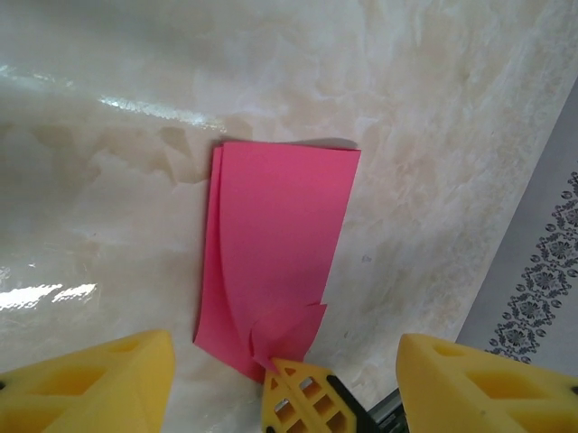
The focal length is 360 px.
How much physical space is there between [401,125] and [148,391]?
0.205 metres

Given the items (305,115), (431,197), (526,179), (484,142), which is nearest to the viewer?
(305,115)

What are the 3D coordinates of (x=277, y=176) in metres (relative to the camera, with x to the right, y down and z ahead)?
(-0.003, -0.020, 0.163)

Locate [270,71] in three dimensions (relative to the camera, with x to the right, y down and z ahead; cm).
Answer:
(-0.5, -5.9, 14.1)

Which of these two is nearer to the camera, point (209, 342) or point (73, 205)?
point (73, 205)

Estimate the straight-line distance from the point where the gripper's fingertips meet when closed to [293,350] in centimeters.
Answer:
14.6

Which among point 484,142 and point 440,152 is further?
point 484,142

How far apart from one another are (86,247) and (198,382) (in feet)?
0.338

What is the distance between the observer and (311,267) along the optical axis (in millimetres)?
212

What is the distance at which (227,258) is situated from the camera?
0.162m

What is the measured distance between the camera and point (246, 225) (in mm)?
162

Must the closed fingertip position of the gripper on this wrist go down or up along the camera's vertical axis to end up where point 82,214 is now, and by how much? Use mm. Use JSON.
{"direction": "up", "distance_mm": 36}

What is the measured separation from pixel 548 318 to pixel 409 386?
700 mm

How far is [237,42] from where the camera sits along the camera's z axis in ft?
0.416

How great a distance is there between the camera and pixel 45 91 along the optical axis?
0.309 ft

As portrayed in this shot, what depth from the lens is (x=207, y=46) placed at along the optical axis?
0.392ft

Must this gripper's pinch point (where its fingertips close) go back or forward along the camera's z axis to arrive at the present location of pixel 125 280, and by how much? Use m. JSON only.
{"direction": "forward", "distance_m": 0.039}

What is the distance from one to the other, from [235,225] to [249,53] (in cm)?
7.0

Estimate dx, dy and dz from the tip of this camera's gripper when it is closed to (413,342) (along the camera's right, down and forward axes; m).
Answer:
(0.030, -0.005, -0.010)

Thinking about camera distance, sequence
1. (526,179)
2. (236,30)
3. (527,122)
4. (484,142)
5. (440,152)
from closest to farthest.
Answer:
(236,30) → (440,152) → (484,142) → (527,122) → (526,179)

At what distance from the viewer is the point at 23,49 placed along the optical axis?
0.088 metres

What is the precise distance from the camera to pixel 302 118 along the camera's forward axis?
0.163 m

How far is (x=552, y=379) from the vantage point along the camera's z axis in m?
0.066

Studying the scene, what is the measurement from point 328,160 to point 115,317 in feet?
0.399

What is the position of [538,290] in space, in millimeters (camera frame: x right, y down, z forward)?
(454, 125, 624)

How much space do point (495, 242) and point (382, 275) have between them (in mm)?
354

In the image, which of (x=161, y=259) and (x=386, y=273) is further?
(x=386, y=273)
